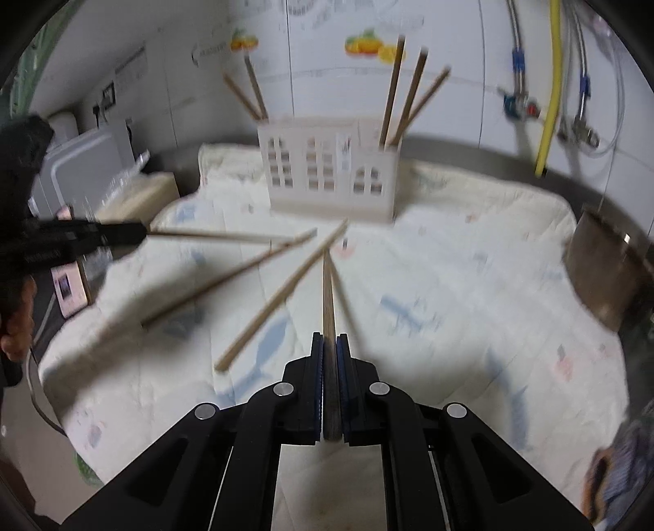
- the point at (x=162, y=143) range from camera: 48.9 centimeters
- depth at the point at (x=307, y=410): 6.9 centimeters
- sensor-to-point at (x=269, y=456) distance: 4.7 centimeters
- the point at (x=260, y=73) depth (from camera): 34.1 centimeters
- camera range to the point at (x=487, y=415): 13.1 centimeters
